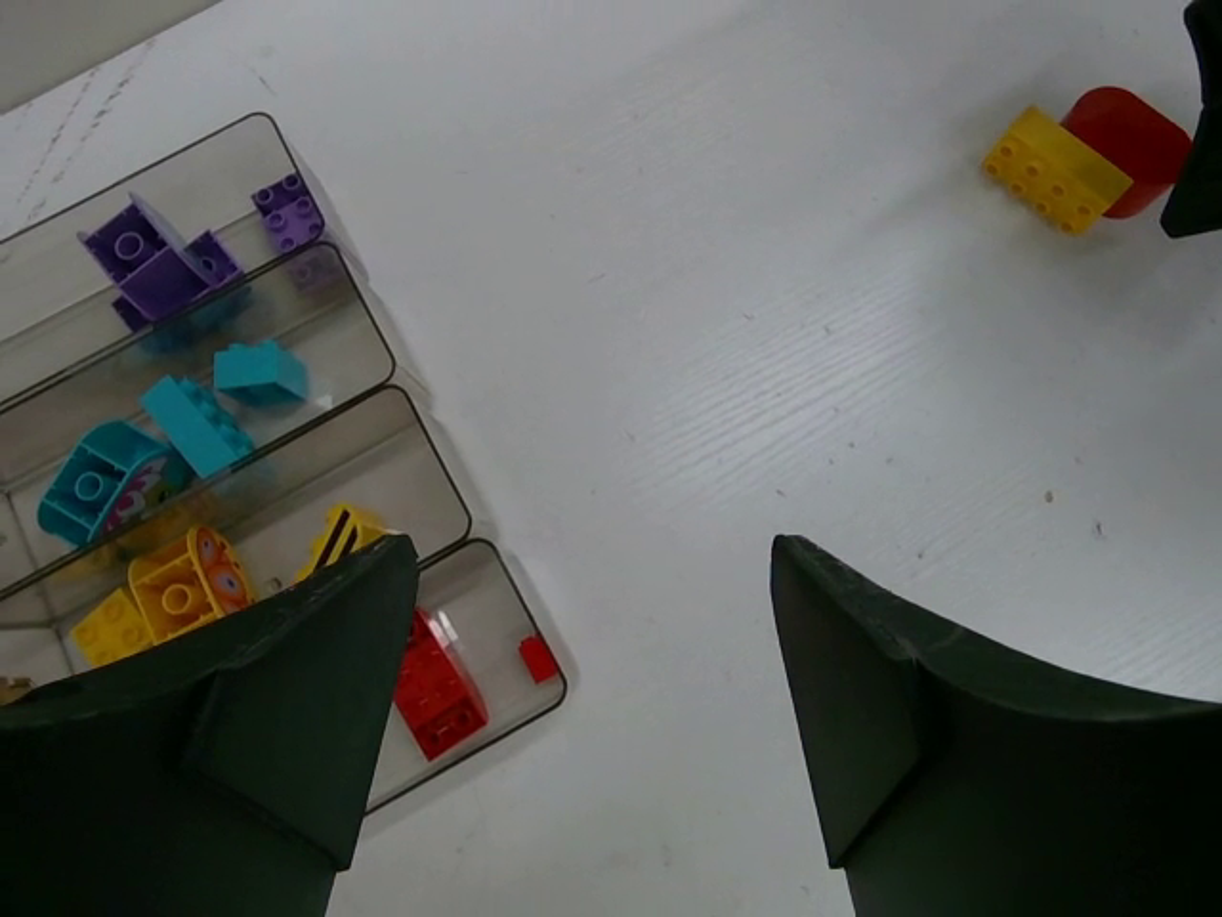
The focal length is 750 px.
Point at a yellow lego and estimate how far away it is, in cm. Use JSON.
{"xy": [1051, 170], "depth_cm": 36.9}
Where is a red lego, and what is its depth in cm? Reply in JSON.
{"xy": [440, 702], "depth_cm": 33.7}
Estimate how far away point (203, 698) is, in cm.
7.7
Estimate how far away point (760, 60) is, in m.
0.42
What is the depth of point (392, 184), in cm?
41.2
